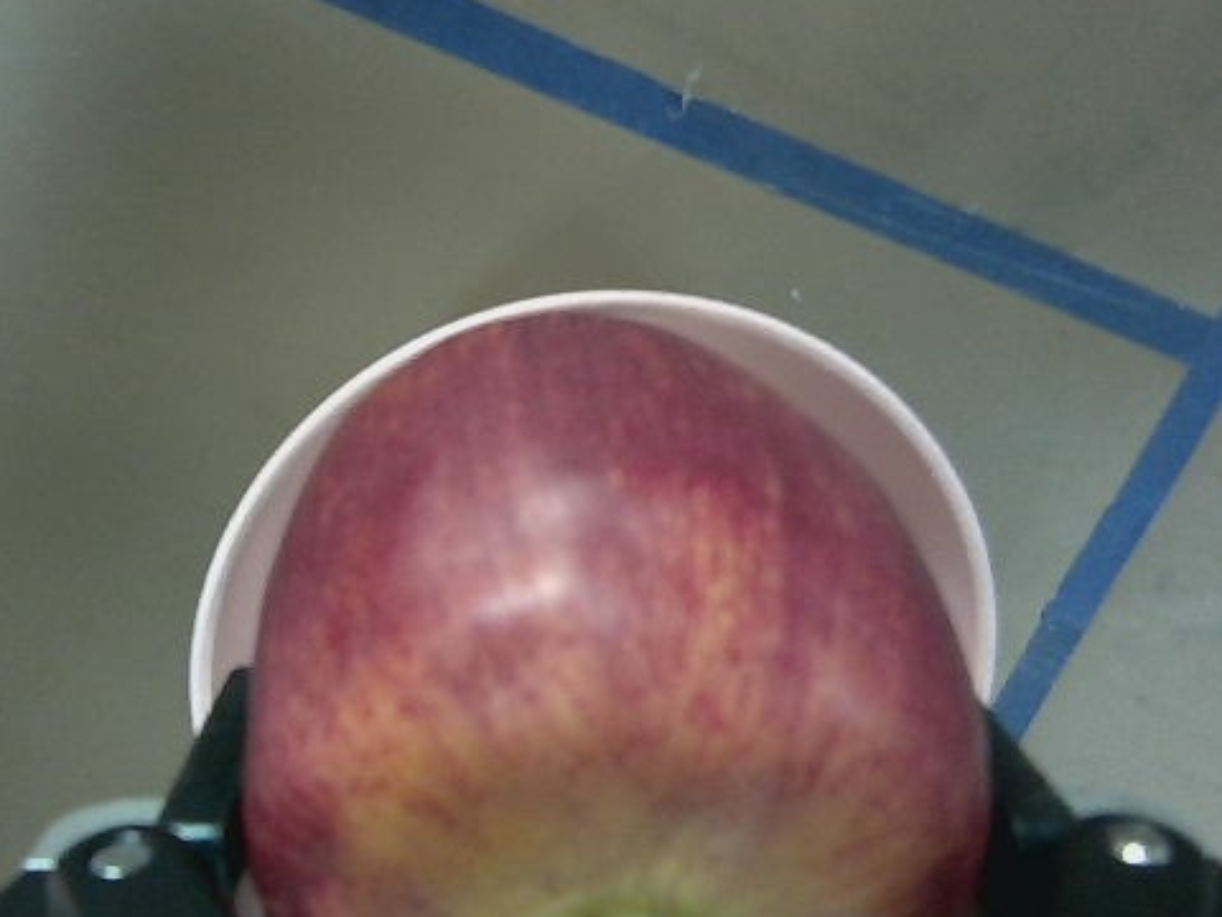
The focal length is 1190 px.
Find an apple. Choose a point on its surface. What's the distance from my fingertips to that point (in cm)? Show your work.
Where the fingertips would meet: at (585, 720), depth ≈ 15.9 cm
Apple: at (617, 747), depth ≈ 10.8 cm
Forward = object depth − fingertip depth = 10.8 − 15.9 = -5.1 cm
Right of the fingertips ≈ -0.1 cm
Down from the fingertips ≈ -1.0 cm
Straight-line distance = √(forward² + right² + down²) = √((-5.1)² + (-0.1)² + (-1.0)²) = 5.2 cm
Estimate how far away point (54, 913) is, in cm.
9.8
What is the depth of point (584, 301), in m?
0.196
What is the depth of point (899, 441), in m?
0.187
